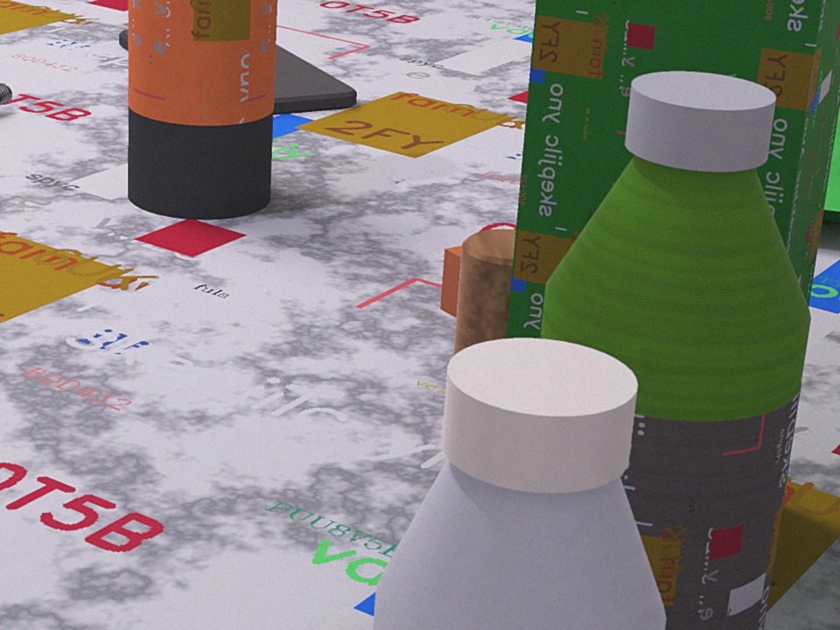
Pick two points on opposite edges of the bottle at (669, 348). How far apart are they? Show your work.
Physical size ≈ 5.6 cm
Endpoints: (542, 330), (802, 368)
Size in pixels = √((802 − 542)² + (368 − 330)²) = 263 px
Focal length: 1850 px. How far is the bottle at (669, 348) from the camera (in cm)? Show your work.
Distance = focal length × physical size ÷ size in pixels = 1850 × 5.6 ÷ 263 = 39.4 cm
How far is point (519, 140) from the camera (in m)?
0.89
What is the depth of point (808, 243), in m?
0.50
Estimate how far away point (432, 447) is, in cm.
57.2
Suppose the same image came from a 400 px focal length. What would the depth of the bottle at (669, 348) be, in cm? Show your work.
Distance = focal length × physical size ÷ size in pixels = 400 × 5.6 ÷ 263 = 8.5 cm
